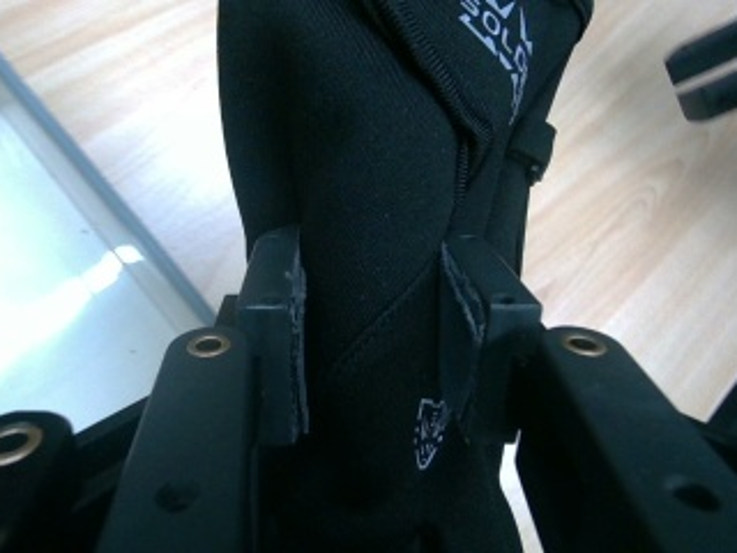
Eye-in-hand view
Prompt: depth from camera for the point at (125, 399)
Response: 23.5 cm.

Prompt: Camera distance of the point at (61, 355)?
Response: 23.2 cm.

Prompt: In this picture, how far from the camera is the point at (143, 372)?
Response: 24.0 cm.

